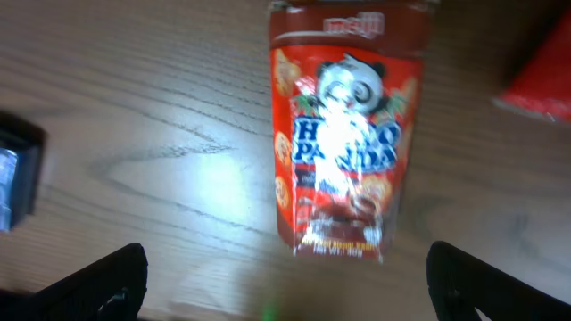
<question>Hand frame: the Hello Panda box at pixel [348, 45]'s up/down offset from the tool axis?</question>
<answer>Up 64 millimetres.</answer>
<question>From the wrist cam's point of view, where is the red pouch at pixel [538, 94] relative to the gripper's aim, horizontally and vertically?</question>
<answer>Right 136 millimetres, up 39 millimetres.</answer>
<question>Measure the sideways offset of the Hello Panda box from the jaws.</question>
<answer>Right 29 millimetres.</answer>
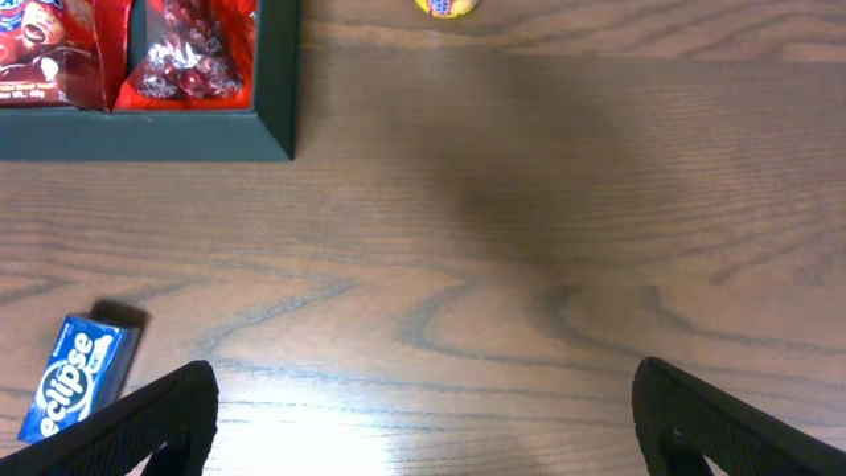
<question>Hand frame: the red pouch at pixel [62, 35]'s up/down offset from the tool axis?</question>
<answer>Up 75 millimetres.</answer>
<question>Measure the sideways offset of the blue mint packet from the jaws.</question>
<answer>Left 204 millimetres.</answer>
